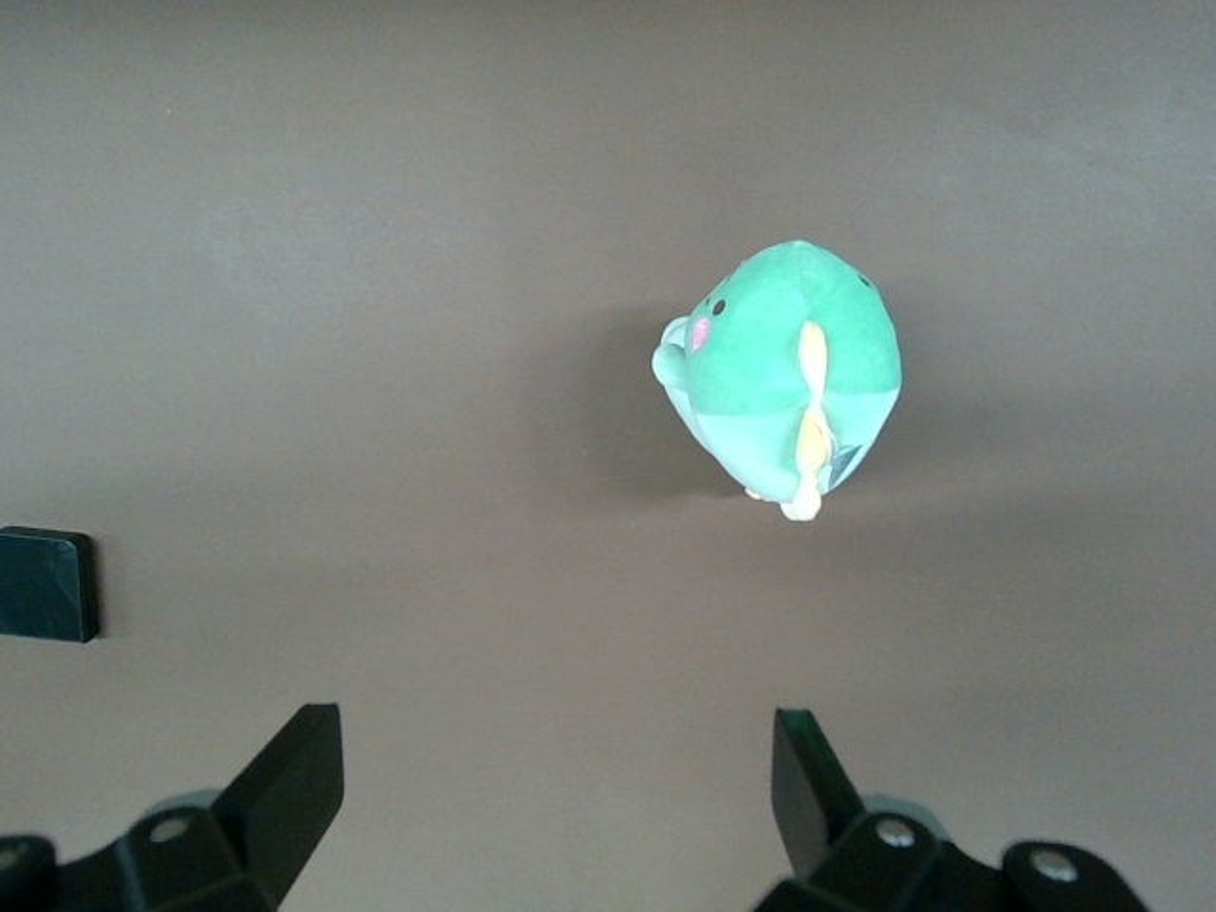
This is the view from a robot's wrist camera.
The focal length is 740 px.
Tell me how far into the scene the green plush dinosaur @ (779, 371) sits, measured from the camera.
32.9 centimeters
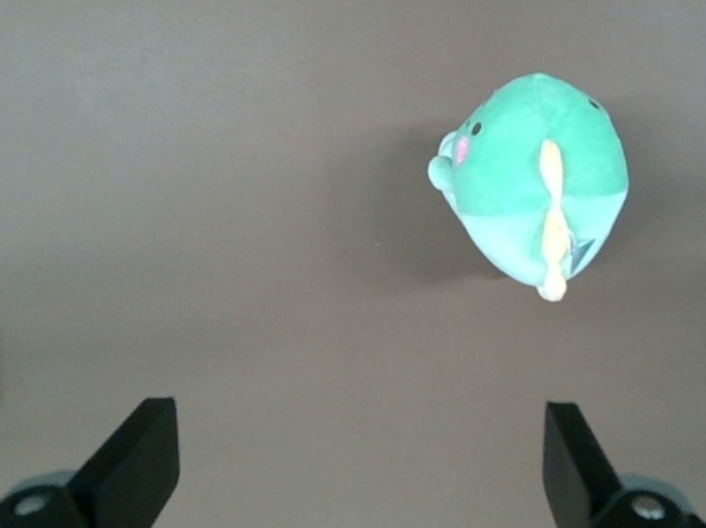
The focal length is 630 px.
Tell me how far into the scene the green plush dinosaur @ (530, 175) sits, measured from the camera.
34.2 centimeters
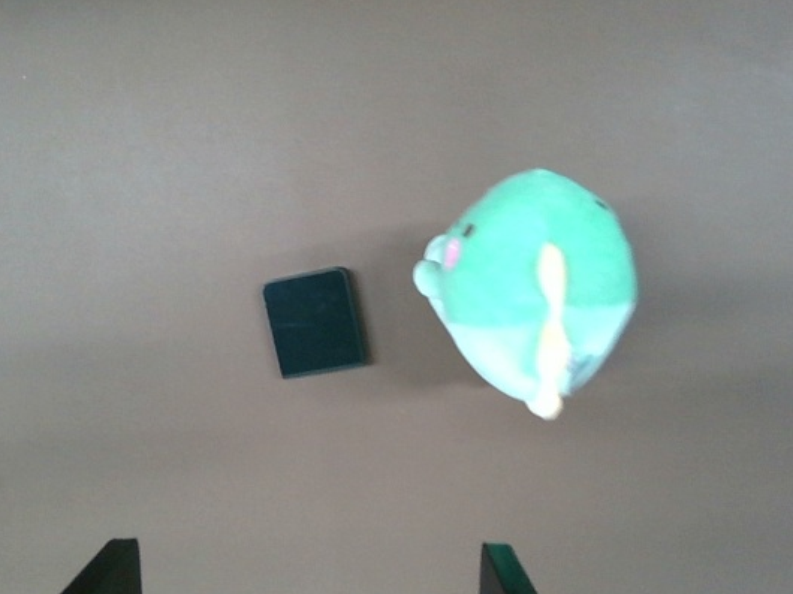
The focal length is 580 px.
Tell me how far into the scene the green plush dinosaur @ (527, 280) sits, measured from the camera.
28.6 centimeters
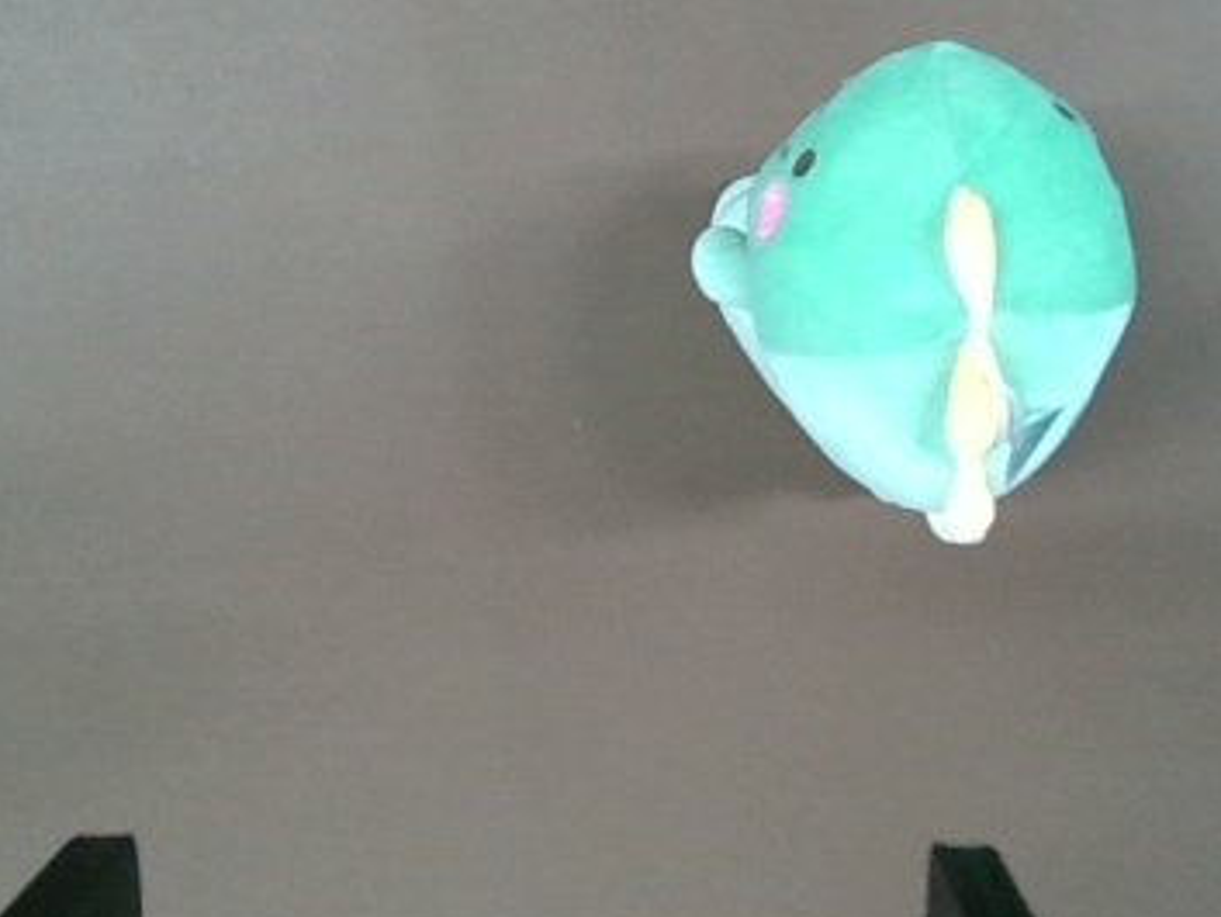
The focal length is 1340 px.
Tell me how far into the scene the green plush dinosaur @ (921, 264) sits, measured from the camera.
33.2 centimeters
